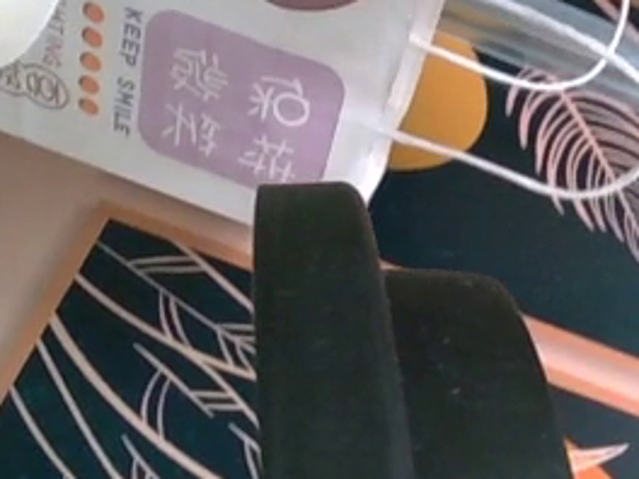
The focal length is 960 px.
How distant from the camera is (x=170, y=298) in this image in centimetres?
61.3

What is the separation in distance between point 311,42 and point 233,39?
1.28 inches

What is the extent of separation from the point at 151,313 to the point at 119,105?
7.58 inches

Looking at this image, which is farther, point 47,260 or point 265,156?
point 47,260

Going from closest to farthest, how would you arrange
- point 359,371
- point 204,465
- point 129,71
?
point 359,371 → point 129,71 → point 204,465

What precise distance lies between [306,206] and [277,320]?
0.013 metres

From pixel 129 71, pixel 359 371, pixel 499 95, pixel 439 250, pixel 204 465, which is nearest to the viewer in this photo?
pixel 359 371

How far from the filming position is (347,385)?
60 millimetres

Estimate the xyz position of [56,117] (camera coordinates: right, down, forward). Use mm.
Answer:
(-117, -54, 462)

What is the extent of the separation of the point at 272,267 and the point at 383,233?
59.2 centimetres

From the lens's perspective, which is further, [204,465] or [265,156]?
[204,465]

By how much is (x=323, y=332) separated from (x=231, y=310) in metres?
0.554

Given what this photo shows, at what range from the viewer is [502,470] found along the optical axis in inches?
2.71

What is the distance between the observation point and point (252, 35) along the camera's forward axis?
16.05 inches

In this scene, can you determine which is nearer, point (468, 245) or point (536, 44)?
point (468, 245)

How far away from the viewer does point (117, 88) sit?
0.440 m

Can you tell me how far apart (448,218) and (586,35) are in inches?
7.76

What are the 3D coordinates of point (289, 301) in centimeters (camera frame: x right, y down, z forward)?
(-0.2, 0.4, 6.6)

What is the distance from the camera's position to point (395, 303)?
8.1 centimetres

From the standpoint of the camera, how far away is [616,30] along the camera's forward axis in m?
0.737

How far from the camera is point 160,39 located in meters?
0.420

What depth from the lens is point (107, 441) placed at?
0.559 m

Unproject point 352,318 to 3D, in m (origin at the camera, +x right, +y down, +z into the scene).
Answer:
(0.002, 0.005, 0.064)
